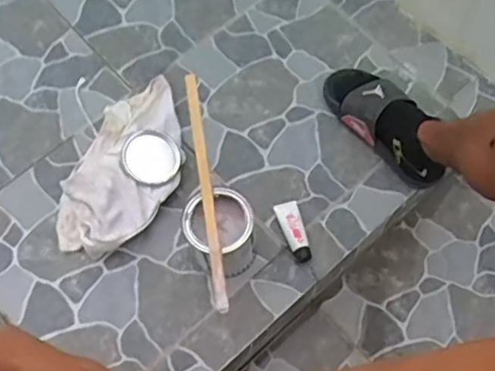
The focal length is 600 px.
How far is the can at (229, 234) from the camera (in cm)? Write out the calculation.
Edges: (226, 187), (226, 277)
True size ≈ 13.9 cm
Apparent size = 277 - 187 = 90 px
Distance from the camera = focal length * true size / apparent size = 600 * 13.9 / 90 = 92.7 cm
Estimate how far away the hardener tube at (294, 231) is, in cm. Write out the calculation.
Edges: (284, 202), (303, 263)
True size ≈ 10.4 cm
Apparent size = sqrt((303 - 284)^2 + (263 - 202)^2) = 64 px
Distance from the camera = focal length * true size / apparent size = 600 * 10.4 / 64 = 97.5 cm
